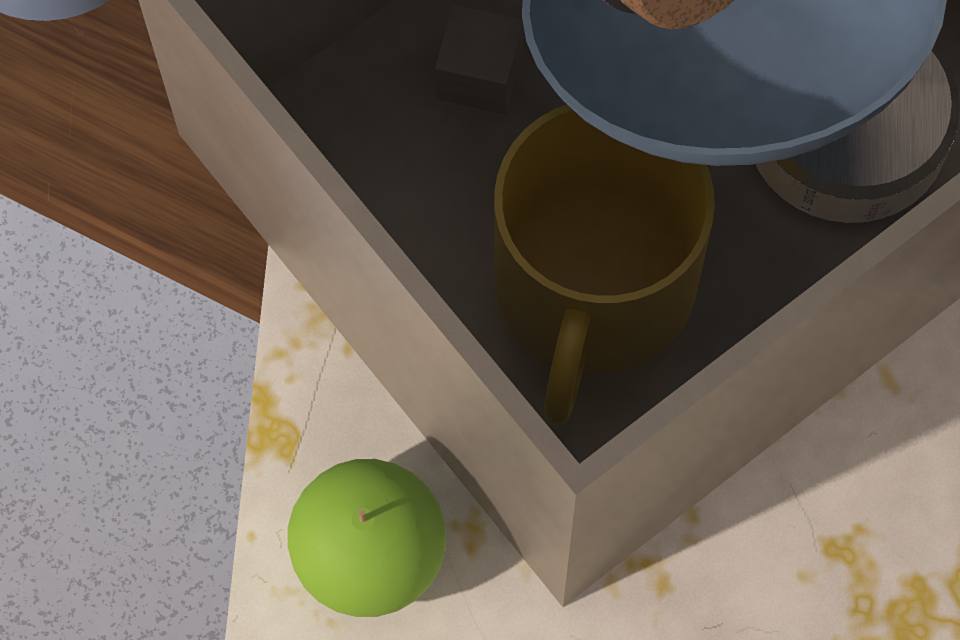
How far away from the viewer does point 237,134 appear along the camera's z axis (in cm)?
92.9

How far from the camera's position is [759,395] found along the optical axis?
895 millimetres

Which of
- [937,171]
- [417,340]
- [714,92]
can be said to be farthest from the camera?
[937,171]

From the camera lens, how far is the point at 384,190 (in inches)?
40.72

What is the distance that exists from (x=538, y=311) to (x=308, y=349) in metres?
0.11

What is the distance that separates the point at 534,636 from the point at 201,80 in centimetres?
25.4

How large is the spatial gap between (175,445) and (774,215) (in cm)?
99.6

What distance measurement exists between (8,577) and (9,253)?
269 mm

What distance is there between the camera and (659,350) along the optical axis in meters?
1.01

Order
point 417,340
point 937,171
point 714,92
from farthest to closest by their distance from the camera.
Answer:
point 937,171
point 714,92
point 417,340

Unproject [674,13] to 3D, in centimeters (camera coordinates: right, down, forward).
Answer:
(6.8, -10.7, 86.1)

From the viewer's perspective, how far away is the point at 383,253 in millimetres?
846

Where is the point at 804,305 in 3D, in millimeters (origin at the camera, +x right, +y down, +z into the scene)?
(110, -5, 839)

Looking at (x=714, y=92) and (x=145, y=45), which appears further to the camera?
(x=145, y=45)

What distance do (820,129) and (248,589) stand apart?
0.948 feet

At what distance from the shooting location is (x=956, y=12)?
1.06m

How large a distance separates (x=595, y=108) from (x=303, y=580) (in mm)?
212

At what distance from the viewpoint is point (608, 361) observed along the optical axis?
993 millimetres

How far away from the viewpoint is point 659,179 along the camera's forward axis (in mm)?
999

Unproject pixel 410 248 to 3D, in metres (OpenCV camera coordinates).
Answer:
(-0.029, -0.030, 1.026)

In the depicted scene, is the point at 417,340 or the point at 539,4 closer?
the point at 417,340

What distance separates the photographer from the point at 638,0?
0.85m

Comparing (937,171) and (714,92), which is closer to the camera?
(714,92)
